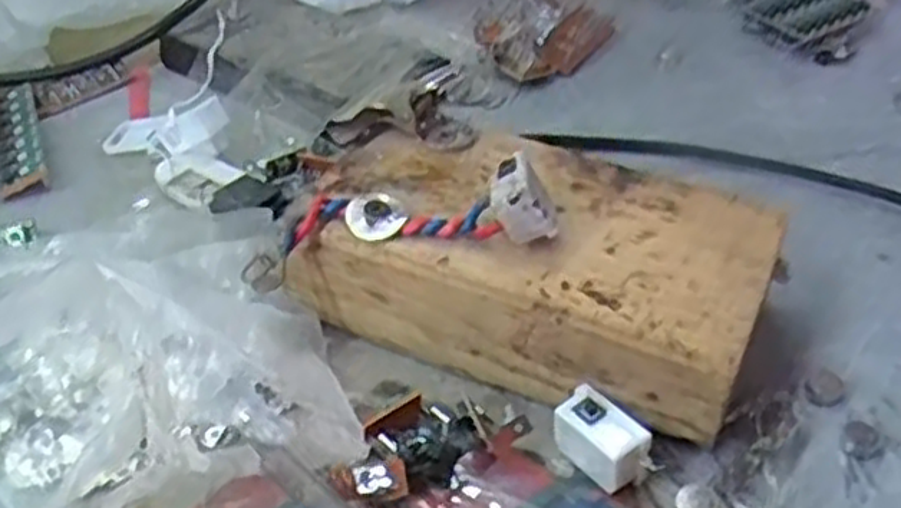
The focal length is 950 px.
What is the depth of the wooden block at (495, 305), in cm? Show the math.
Endpoints: (316, 188), (759, 308)
Physical size ~ 14.7 cm
Size in pixels = sqrt((759 - 316)**2 + (308 - 188)**2) = 459 px
Distance from the camera = focal length * physical size / size in pixels = 950 * 14.7 / 459 = 30.4 cm
